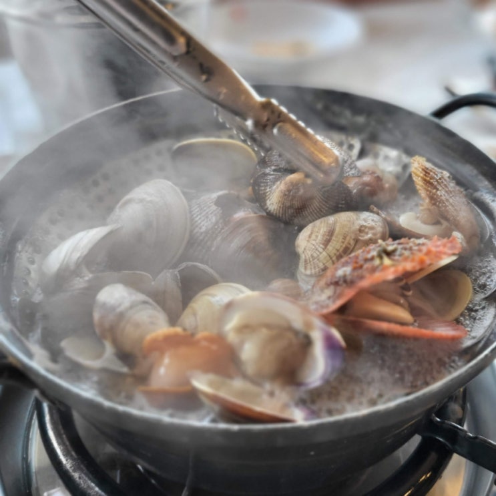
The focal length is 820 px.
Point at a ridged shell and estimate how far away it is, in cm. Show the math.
Location: (296, 193)
Edges: (253, 178), (353, 207)
Size in the image = sqrt((353 - 253)^2 + (207 - 178)^2) = 104 px
Actual size ≈ 5.7 cm
Distance = focal length * actual size / size in the image = 820 * 5.7 / 104 = 44.9 cm
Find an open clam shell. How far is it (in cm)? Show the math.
Location: (281, 340)
Edges: (223, 312), (338, 368)
Size in the image = sqrt((338 - 223)^2 + (368 - 312)^2) = 128 px
Actual size ≈ 5.6 cm
Distance = focal length * actual size / size in the image = 820 * 5.6 / 128 = 35.9 cm
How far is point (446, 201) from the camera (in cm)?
44.0
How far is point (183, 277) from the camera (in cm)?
41.4
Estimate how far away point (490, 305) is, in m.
0.413
